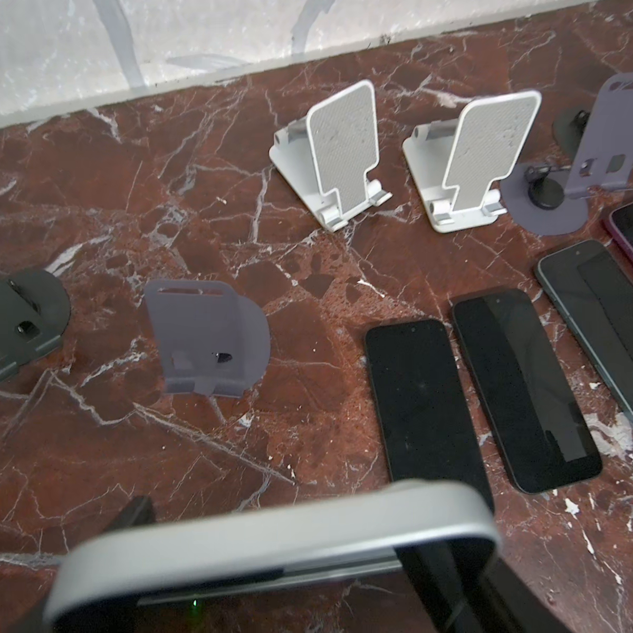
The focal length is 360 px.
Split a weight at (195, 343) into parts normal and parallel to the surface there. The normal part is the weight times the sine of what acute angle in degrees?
30
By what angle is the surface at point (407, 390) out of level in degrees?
1
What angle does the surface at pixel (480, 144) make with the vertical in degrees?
19
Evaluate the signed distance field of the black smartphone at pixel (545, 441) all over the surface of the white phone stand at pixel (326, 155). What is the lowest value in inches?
4.4
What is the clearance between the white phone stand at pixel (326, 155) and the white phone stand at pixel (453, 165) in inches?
1.3
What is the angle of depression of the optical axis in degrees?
69
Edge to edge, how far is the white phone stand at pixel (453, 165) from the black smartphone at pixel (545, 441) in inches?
2.5
